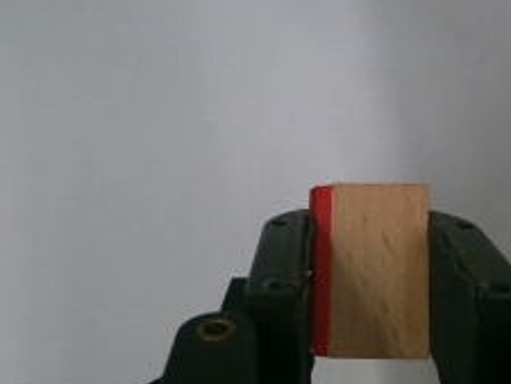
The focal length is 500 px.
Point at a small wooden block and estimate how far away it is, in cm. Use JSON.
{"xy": [382, 271], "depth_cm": 8.2}
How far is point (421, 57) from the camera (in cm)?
17.3
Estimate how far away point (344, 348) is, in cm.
8.0
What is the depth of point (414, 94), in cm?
17.0
